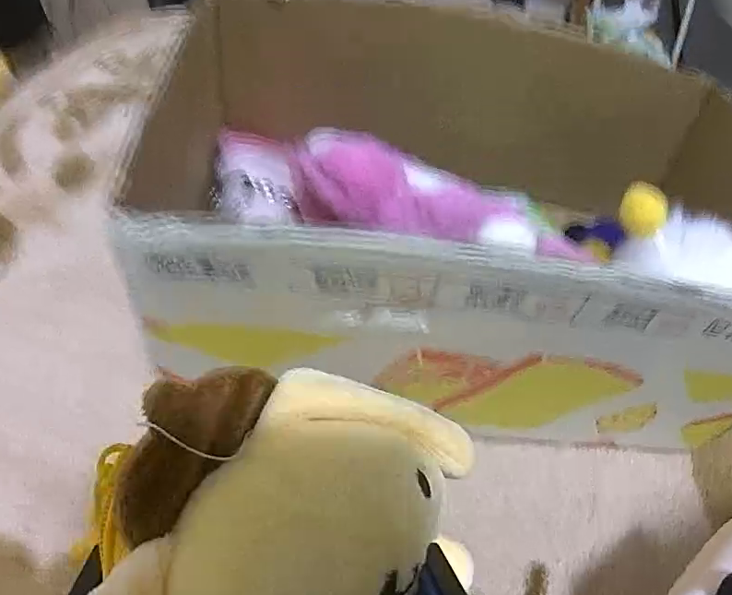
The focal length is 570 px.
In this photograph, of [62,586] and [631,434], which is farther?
[631,434]

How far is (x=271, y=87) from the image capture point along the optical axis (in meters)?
0.252

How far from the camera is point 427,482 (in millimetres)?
111

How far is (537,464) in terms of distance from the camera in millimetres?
221

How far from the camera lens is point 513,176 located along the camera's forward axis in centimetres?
29.6

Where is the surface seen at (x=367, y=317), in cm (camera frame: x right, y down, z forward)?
(0.0, 0.5, 15.5)

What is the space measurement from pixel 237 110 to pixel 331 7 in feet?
0.233

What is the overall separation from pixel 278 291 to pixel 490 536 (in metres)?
0.126

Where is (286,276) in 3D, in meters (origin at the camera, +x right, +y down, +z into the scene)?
(-0.019, -0.005, 0.140)

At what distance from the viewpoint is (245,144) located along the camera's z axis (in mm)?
258

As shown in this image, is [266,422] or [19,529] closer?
[266,422]

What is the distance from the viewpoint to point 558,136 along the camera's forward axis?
0.272 m

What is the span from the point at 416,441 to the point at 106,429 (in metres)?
0.140

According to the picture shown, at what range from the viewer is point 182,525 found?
8.8cm

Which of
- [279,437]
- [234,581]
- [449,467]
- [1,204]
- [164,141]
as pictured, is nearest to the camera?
[234,581]

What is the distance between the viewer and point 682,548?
205 mm

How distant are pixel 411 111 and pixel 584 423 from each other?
0.160 meters

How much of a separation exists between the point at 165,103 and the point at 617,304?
0.472 feet

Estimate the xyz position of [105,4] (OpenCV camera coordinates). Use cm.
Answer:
(-46.6, -60.3, 92.8)

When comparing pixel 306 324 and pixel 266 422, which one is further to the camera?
pixel 306 324

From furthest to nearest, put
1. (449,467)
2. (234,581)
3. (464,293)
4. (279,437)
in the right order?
(464,293), (449,467), (279,437), (234,581)

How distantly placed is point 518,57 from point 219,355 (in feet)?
0.612

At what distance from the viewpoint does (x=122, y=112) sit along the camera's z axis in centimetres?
36.4
